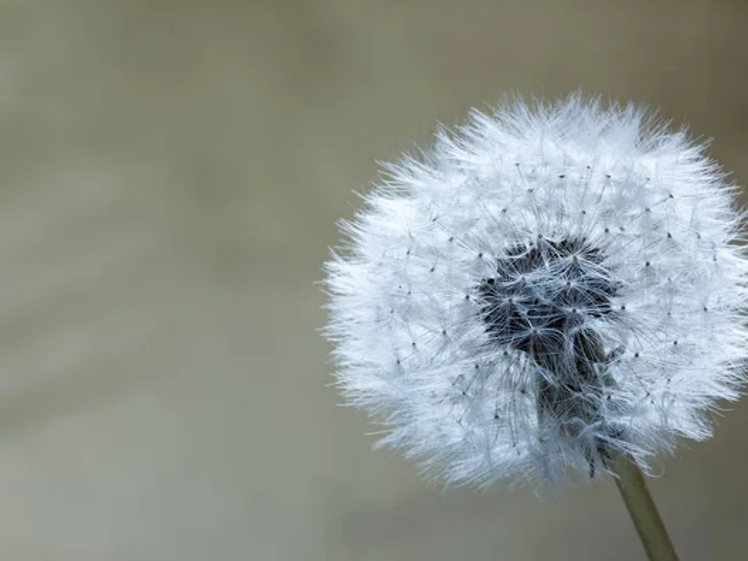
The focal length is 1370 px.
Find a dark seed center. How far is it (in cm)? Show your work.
Pixel: (546, 295)
Edge pixels: (486, 323), (604, 267)
Size in the image = √((604 - 486)² + (323 - 267)²) = 131 px
Real size ≈ 1.3 cm
Depth = focal length × real size / size in the image = 1370 × 1.3 / 131 = 13.6 cm
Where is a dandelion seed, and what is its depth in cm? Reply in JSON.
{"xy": [547, 296], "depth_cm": 13.4}
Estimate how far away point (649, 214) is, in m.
0.137
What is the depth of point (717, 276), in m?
0.139
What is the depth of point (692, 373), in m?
0.138
